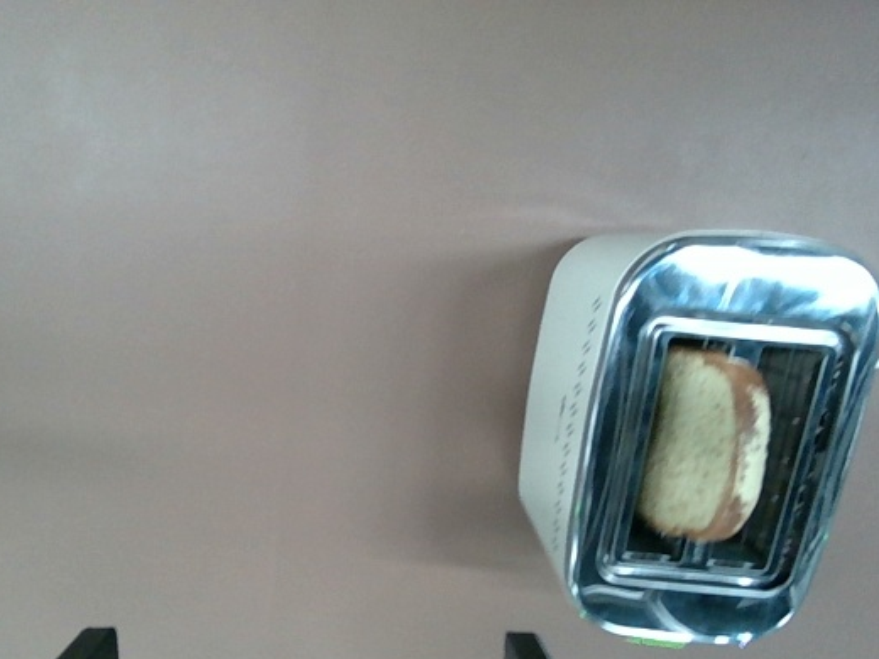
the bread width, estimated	6.6cm
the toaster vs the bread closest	The bread
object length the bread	10.4cm
